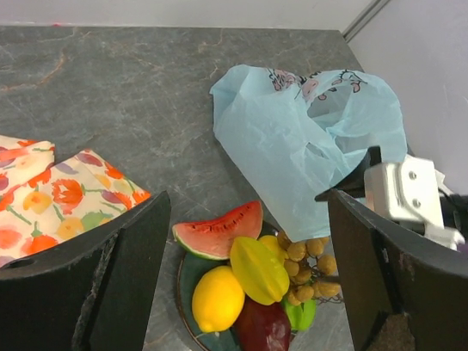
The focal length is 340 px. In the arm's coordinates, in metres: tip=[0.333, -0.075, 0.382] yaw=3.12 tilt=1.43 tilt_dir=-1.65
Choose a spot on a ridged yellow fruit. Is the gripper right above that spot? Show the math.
Ridged yellow fruit: at (261, 274)
Where the gripper would land: (128, 302)
Gap right in the image ~ 0.145 m
Gap up in the image ~ 0.031 m
Image right, in the arm's axes = (cos(yaw), sin(yaw)) = (cos(3.12), sin(3.12)) = (-1.000, 0.022)
Image up, in the arm's axes = (-sin(yaw), cos(yaw)) = (-0.022, -1.000)
Move = gap right * image right + gap up * image up = 0.145 * (-1.000, 0.022) + 0.031 * (-0.022, -1.000) = (-0.146, -0.028) m
Goal = tip + move = (0.333, -0.075) + (-0.146, -0.028) = (0.187, -0.103) m
Distance to move = sqrt((-0.146)**2 + (-0.028)**2) = 0.149 m
Lined up (within 0.02 m)? 0.149 >= 0.02, so no
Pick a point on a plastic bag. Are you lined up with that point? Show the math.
Plastic bag: at (295, 132)
Where the gripper would land: (128, 302)
Gap right in the image ~ 0.174 m
Gap up in the image ~ 0.223 m
Image right, in the arm's axes = (cos(yaw), sin(yaw)) = (cos(3.12), sin(3.12)) = (-1.000, 0.022)
Image up, in the arm's axes = (-sin(yaw), cos(yaw)) = (-0.022, -1.000)
Move = gap right * image right + gap up * image up = 0.174 * (-1.000, 0.022) + 0.223 * (-0.022, -1.000) = (-0.179, -0.219) m
Goal = tip + move = (0.333, -0.075) + (-0.179, -0.219) = (0.154, -0.294) m
Distance to move = sqrt((-0.179)**2 + (-0.219)**2) = 0.283 m
Lined up (within 0.02 m)? 0.283 >= 0.02, so no
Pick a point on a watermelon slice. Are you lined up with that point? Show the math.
Watermelon slice: at (207, 238)
Where the gripper would land: (128, 302)
Gap right in the image ~ 0.085 m
Gap up in the image ~ 0.083 m
Image right, in the arm's axes = (cos(yaw), sin(yaw)) = (cos(3.12), sin(3.12)) = (-1.000, 0.022)
Image up, in the arm's axes = (-sin(yaw), cos(yaw)) = (-0.022, -1.000)
Move = gap right * image right + gap up * image up = 0.085 * (-1.000, 0.022) + 0.083 * (-0.022, -1.000) = (-0.087, -0.081) m
Goal = tip + move = (0.333, -0.075) + (-0.087, -0.081) = (0.246, -0.156) m
Distance to move = sqrt((-0.087)**2 + (-0.081)**2) = 0.119 m
Lined up (within 0.02 m)? 0.119 >= 0.02, so no
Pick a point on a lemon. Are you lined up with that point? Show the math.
Lemon: at (218, 296)
Where the gripper would land: (128, 302)
Gap right in the image ~ 0.102 m
Gap up in the image ~ 0.006 m
Image right, in the arm's axes = (cos(yaw), sin(yaw)) = (cos(3.12), sin(3.12)) = (-1.000, 0.022)
Image up, in the arm's axes = (-sin(yaw), cos(yaw)) = (-0.022, -1.000)
Move = gap right * image right + gap up * image up = 0.102 * (-1.000, 0.022) + 0.006 * (-0.022, -1.000) = (-0.102, -0.004) m
Goal = tip + move = (0.333, -0.075) + (-0.102, -0.004) = (0.231, -0.079) m
Distance to move = sqrt((-0.102)**2 + (-0.004)**2) = 0.102 m
Lined up (within 0.02 m)? 0.102 >= 0.02, so no
